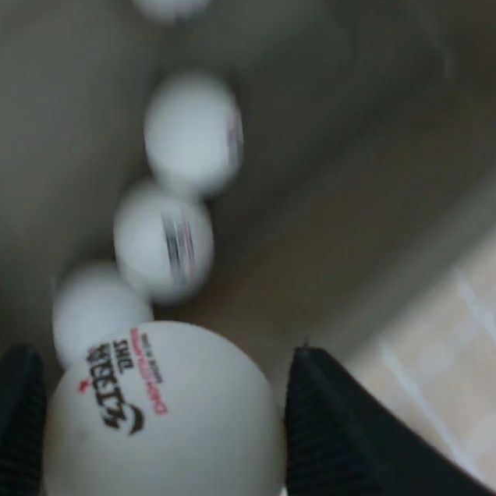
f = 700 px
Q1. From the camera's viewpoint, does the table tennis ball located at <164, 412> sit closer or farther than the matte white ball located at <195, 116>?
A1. closer

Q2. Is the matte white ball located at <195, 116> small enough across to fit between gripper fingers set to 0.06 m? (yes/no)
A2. yes

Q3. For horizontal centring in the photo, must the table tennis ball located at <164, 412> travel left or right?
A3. right

